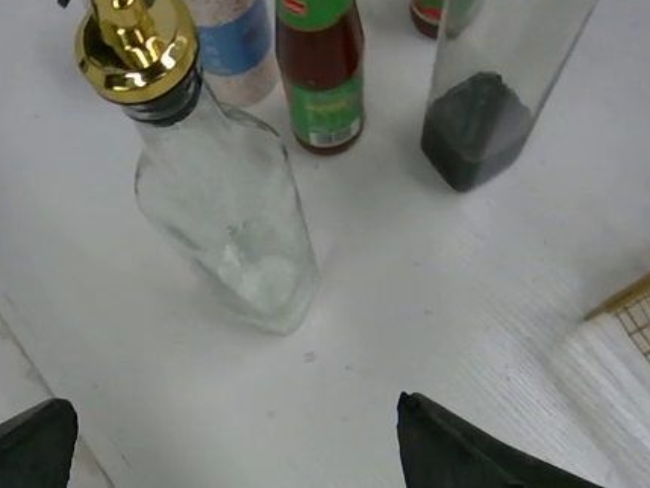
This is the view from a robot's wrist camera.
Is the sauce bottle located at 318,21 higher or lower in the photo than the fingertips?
The sauce bottle located at 318,21 is higher in the photo.

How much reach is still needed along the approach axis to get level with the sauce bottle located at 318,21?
23.9 centimeters in the pointing direction.

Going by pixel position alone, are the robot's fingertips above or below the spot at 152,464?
The robot's fingertips appear above the spot at 152,464 in the photo.

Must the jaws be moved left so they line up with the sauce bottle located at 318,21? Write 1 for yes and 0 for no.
0

